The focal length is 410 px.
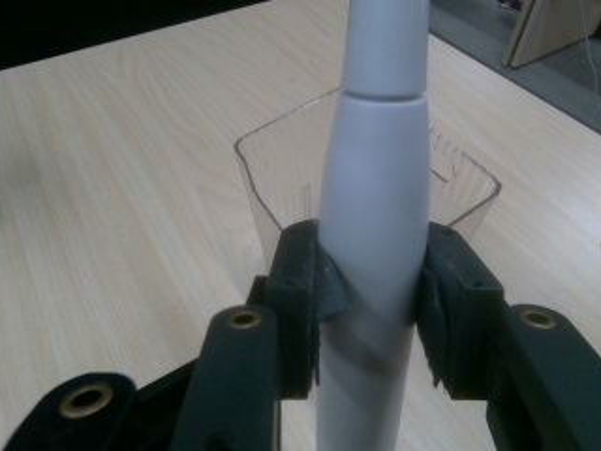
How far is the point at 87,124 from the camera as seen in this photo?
0.407 m

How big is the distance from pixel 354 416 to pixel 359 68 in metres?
0.082

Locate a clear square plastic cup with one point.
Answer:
[307, 177]

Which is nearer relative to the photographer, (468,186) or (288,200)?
(468,186)

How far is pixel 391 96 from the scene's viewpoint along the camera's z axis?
0.076m

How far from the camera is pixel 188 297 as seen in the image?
0.936 ft

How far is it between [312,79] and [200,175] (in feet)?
0.582

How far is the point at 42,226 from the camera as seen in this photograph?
0.330m

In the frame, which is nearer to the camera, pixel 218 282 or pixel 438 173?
pixel 438 173

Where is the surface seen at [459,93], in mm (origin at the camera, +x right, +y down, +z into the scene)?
(170, -142, 425)

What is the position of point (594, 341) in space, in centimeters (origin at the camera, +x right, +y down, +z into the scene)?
(19.2, 7.6, 25.3)

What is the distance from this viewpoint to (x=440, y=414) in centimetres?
23.1

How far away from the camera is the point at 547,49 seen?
1334mm

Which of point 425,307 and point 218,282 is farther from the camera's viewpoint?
point 218,282

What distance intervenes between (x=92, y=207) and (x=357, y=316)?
31.0 cm

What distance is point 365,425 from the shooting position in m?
0.103

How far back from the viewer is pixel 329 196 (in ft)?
0.283

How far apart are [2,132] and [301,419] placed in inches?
15.14
